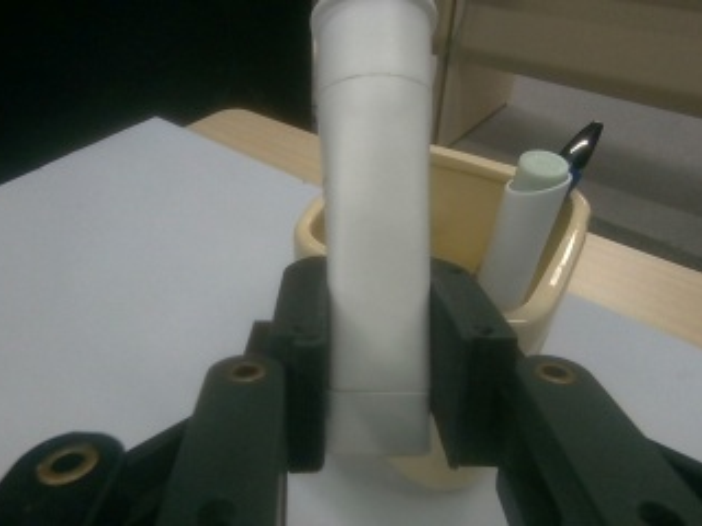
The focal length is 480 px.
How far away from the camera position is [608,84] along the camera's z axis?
136.8 centimetres

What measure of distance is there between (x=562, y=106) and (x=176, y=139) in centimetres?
211.5

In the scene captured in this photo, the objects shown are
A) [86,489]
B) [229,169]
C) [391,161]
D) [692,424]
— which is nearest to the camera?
[86,489]

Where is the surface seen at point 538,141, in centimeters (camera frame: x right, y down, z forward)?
(73.5, -47.9, 190.7)

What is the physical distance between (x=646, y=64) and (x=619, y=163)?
56.5 centimetres

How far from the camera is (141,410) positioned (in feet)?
0.74

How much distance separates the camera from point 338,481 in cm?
20.5

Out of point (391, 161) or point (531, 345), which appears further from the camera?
point (531, 345)

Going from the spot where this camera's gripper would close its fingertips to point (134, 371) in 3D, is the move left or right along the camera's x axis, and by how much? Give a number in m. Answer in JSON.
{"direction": "left", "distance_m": 0.117}

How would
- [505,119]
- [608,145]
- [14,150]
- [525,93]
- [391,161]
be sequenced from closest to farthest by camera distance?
[391,161]
[14,150]
[608,145]
[505,119]
[525,93]

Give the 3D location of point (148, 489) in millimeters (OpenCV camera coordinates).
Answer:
(-26, 29, 60)

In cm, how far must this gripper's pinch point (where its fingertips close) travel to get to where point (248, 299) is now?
18.4

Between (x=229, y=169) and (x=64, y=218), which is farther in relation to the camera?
(x=229, y=169)

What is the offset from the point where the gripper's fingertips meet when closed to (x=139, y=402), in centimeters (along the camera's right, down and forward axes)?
(-10.8, 6.3, 11.8)

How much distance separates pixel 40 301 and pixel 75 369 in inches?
2.57

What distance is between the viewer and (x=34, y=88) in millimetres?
550

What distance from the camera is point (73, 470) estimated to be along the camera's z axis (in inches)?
2.10

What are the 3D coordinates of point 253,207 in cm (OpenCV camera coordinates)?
(-7.4, -4.2, 35.7)

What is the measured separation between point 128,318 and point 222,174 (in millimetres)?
163

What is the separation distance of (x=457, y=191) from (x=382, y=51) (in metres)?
0.12

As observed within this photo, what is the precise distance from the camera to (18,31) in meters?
0.52

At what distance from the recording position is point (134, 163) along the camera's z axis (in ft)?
1.32

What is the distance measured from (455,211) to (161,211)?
23.5 centimetres

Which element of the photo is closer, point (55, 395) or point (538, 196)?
point (538, 196)

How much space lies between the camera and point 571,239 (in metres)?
0.15

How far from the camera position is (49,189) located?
37.1 centimetres

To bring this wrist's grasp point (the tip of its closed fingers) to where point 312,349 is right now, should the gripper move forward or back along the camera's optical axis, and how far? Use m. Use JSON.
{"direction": "back", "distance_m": 0.042}
